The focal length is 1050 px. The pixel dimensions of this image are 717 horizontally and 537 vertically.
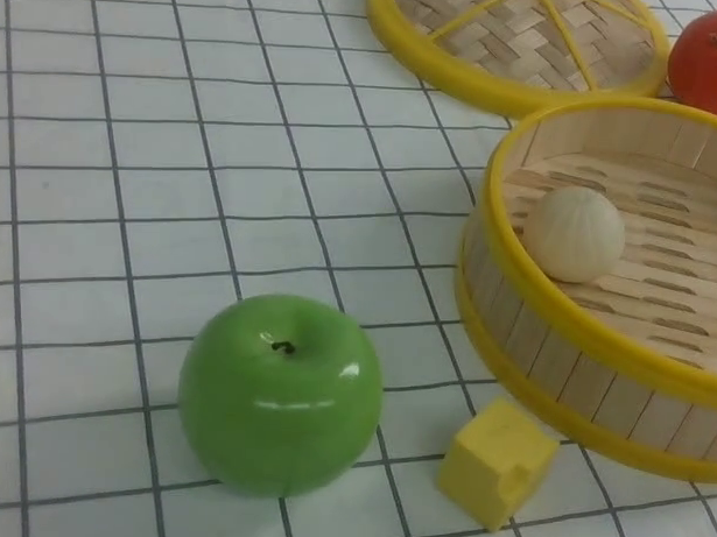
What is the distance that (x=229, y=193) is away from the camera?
0.582 meters

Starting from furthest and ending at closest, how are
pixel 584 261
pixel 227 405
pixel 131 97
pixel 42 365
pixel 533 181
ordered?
pixel 131 97, pixel 533 181, pixel 584 261, pixel 42 365, pixel 227 405

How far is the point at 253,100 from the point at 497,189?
19.3cm

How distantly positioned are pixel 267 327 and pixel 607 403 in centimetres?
15.5

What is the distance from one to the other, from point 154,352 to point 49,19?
275mm

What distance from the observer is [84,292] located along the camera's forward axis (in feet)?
1.672

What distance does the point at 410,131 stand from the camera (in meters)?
0.663

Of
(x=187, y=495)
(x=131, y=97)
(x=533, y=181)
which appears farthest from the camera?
(x=131, y=97)

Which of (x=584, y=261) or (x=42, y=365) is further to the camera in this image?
(x=584, y=261)

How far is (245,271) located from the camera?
54.0 cm

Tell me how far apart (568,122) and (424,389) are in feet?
0.595

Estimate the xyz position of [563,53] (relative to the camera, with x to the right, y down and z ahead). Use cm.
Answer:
(14.1, -14.9, 71.9)

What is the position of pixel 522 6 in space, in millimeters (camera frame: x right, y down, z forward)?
(117, -188, 749)

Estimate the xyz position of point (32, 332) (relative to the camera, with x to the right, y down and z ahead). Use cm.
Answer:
(-14.3, 2.9, 48.6)

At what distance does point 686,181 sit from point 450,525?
0.275 meters

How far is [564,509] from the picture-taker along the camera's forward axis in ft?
1.532

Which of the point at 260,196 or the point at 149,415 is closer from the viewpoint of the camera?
the point at 149,415

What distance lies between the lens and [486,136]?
675 millimetres

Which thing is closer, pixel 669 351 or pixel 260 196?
pixel 669 351

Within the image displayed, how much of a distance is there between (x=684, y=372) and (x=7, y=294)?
305mm

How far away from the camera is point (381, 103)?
2.225 ft

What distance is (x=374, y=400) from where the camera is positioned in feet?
1.385

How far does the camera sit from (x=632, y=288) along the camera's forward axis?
21.65 inches
